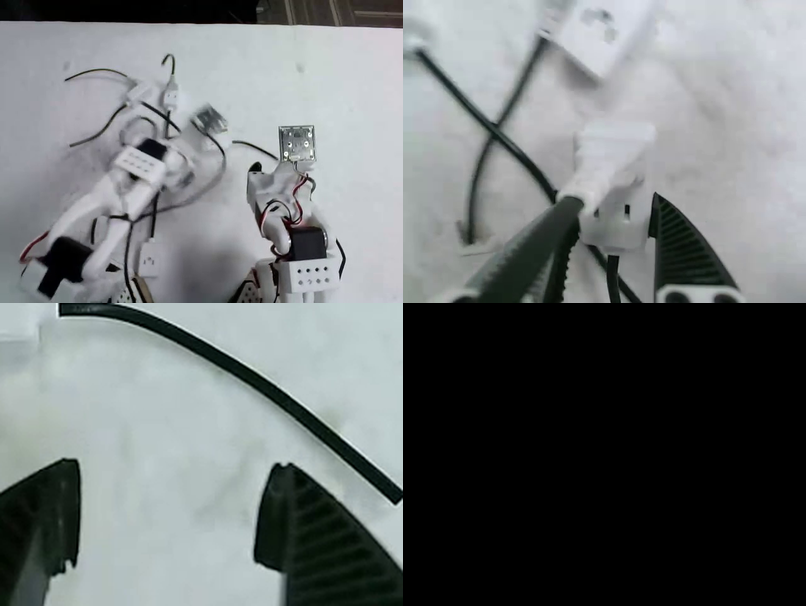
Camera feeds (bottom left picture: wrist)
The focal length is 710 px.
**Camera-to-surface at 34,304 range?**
roughly 22.1 centimetres

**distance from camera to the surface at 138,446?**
roughly 22.8 centimetres

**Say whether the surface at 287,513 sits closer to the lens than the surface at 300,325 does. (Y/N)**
Y

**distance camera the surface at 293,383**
roughly 23.7 centimetres

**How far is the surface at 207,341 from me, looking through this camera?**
roughly 24.0 centimetres

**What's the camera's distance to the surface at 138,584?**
roughly 21.7 centimetres

